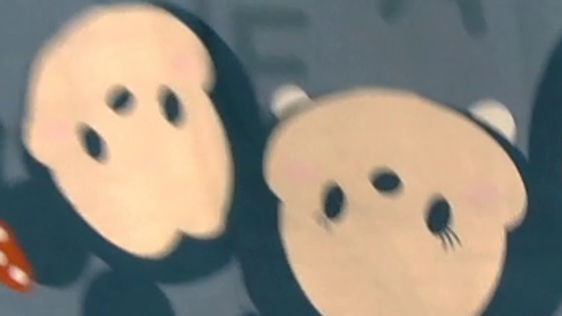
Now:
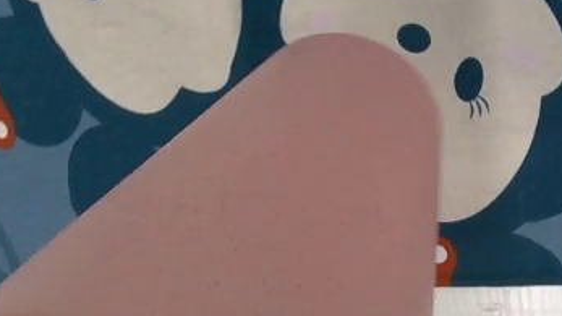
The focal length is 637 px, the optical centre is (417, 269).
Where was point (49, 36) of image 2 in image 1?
[59, 193]
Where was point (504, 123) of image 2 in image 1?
[474, 254]
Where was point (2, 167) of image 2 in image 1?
[20, 308]
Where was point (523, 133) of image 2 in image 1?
[493, 261]
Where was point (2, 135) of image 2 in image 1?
[19, 279]
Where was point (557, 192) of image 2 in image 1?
[529, 311]
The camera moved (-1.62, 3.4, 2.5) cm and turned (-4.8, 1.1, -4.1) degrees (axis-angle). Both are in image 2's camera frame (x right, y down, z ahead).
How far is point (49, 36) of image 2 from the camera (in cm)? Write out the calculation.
Same point in image 1: (59, 193)
Lens distortion: too large to triangulate
Estimated depth ≈ 34.3 cm
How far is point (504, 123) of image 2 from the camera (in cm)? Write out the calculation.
Same point in image 1: (474, 254)
Lens distortion: small
With the camera's turn undone = (474, 254) rotated by (4.8, -1.1, 4.1) degrees = (465, 204)
Disparity in y = 204 − 123 = 81 px
Pixels from centre = 204 − 269 = -65 px
Depth = (focal length × move down − pixels from centre × move ahead) ÷ disparity = (637 × 3.4 − (-65) × 2.5) ÷ 81 = (2165.8 − (-162.5)) ÷ 81 = 2328.3 ÷ 81 = 28.7 cm
